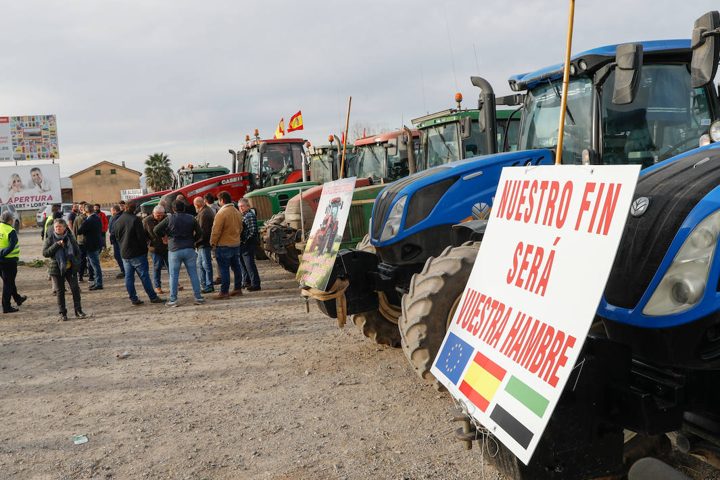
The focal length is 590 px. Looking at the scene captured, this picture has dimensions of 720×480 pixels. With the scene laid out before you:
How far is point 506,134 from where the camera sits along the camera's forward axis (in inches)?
253

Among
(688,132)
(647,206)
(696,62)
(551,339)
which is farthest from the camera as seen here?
(688,132)

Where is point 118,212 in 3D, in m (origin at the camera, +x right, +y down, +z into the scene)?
(-4.79, -0.54, 11.58)

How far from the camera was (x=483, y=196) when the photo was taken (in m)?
5.52

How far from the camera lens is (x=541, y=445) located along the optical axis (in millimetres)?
2361

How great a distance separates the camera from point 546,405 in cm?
204

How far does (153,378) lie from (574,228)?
5.00 meters

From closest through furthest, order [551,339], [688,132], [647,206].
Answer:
[551,339] < [647,206] < [688,132]

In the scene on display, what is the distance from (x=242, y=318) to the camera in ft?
28.5

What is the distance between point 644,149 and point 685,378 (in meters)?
3.00

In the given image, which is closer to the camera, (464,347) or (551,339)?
(551,339)

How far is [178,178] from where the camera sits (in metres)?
22.9

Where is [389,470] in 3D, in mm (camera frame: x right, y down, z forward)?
(187, 1463, 3790)

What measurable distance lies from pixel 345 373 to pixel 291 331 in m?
2.01

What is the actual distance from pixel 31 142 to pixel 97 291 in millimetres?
37994

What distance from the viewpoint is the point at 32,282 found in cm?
1422

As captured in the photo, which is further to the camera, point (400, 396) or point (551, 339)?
point (400, 396)

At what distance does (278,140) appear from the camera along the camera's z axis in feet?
50.8

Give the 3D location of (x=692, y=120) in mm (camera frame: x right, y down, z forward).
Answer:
(2713, -975, 4975)

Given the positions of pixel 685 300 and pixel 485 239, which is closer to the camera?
pixel 685 300

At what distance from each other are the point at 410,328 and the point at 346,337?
3.26 m

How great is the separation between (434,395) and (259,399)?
1.52 m

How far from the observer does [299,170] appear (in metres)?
15.7
